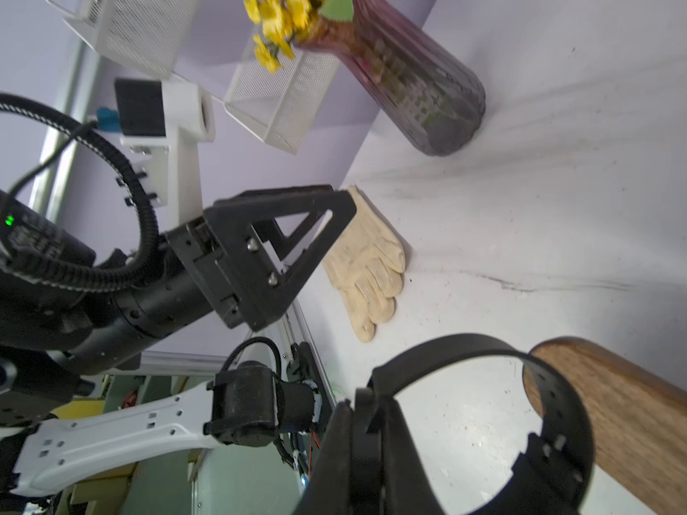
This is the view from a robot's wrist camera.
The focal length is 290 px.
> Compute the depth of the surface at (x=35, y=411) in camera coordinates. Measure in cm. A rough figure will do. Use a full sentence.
The surface at (x=35, y=411) lies at roughly 20 cm from the camera.
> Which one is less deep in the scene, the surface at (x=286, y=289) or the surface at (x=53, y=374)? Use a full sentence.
Between the surface at (x=53, y=374) and the surface at (x=286, y=289), the nearer to the camera turns out to be the surface at (x=286, y=289).
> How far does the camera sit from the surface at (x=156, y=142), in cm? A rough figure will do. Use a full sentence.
The range from the camera to the surface at (x=156, y=142) is 18 cm.
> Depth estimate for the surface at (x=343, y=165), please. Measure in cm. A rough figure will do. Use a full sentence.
Measured from the camera, the surface at (x=343, y=165) is 60 cm away.
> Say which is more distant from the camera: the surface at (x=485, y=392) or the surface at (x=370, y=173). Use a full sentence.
Seen from the camera, of the surface at (x=485, y=392) and the surface at (x=370, y=173) the further one is the surface at (x=370, y=173).
